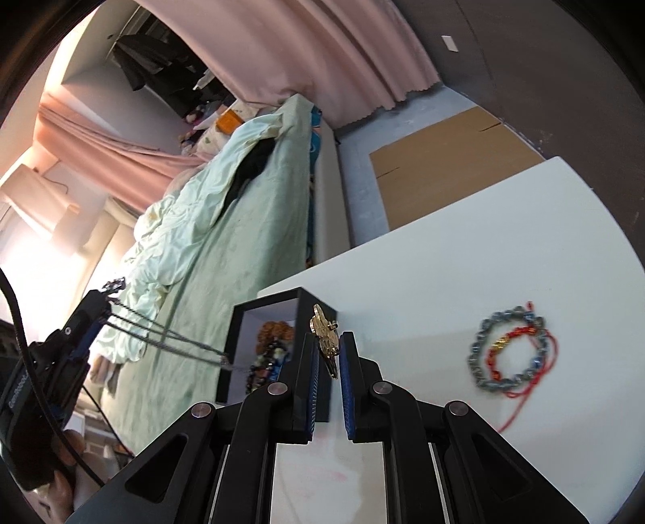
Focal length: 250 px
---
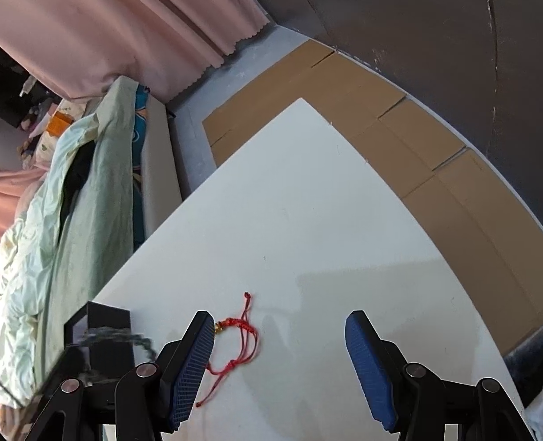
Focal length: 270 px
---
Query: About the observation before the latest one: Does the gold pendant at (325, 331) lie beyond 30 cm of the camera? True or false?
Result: false
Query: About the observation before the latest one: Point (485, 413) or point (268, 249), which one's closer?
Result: Going with point (485, 413).
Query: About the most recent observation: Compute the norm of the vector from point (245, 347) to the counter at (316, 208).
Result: Somewhere around 11.5 cm.
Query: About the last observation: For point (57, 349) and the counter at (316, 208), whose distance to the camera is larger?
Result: Point (57, 349) is the more distant one.
